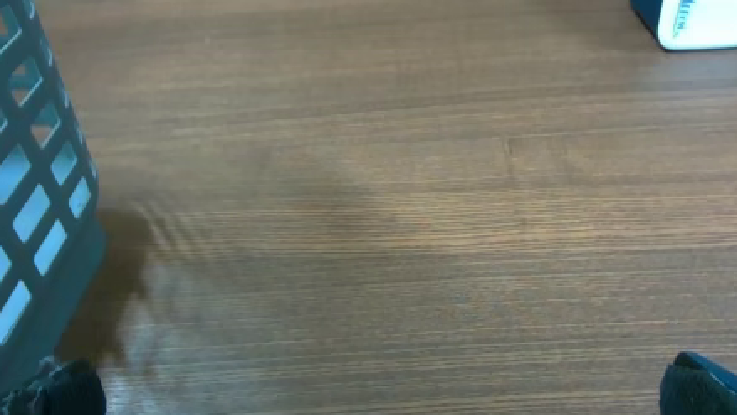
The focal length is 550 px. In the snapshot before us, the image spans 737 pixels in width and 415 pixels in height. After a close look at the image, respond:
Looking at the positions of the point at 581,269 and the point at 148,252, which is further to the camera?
the point at 148,252

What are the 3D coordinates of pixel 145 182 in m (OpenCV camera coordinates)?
(-0.151, -0.017, 0.372)

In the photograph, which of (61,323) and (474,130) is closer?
(61,323)

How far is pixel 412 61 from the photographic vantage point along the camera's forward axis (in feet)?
1.499

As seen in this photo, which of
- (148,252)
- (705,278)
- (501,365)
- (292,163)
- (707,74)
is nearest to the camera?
(501,365)

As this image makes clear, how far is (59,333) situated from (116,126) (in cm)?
19.6

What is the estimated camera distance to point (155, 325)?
0.287 metres

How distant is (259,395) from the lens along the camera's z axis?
25.4cm

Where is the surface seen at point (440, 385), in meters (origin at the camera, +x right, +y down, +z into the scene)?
(0.033, 0.081, 0.249)

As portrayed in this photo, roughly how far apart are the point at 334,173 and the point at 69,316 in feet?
0.561

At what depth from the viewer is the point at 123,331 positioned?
0.939 feet

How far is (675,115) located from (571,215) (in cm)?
13.4

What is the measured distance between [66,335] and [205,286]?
0.240 ft

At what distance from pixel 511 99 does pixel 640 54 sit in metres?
0.128

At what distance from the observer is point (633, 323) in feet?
0.858

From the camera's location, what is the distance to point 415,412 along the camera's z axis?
0.241 metres

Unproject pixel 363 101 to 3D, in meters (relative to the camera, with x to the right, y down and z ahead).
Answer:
(-0.004, -0.082, 0.419)

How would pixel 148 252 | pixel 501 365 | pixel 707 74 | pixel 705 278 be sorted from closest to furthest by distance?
pixel 501 365
pixel 705 278
pixel 148 252
pixel 707 74

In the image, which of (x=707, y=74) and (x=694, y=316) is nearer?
(x=694, y=316)

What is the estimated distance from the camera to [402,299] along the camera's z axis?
285mm

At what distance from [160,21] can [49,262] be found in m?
0.371

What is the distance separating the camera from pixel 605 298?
27.3cm

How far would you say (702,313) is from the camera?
0.261 meters
